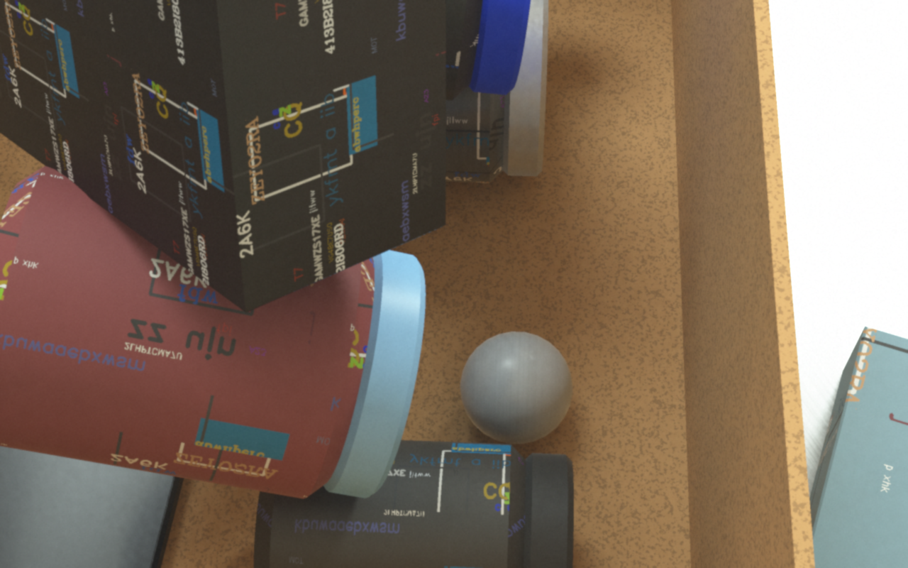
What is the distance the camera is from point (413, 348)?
384 millimetres

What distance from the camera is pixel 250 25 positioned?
29.8 centimetres

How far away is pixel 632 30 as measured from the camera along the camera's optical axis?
604mm

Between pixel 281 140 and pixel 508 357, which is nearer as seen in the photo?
pixel 281 140

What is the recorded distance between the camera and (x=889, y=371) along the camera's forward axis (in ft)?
1.581

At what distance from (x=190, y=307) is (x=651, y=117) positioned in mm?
271

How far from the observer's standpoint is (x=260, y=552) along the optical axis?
429mm

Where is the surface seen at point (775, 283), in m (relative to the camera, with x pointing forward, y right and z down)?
(0.347, 0.080, 0.000)

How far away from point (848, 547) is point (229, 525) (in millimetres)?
211

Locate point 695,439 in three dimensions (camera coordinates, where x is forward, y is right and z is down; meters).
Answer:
(0.483, 0.083, 0.054)

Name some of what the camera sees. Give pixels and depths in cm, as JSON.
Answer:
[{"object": "jar", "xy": [196, 358], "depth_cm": 36.8}]

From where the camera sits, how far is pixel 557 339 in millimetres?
529

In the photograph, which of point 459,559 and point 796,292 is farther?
point 796,292

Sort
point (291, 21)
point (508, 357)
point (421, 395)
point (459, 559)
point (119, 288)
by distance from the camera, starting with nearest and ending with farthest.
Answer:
1. point (291, 21)
2. point (119, 288)
3. point (459, 559)
4. point (508, 357)
5. point (421, 395)

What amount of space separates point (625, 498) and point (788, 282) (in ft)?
0.555

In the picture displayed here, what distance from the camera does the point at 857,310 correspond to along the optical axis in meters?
0.536

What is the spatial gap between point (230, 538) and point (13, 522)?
2.97 inches

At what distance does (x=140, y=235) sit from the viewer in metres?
0.373
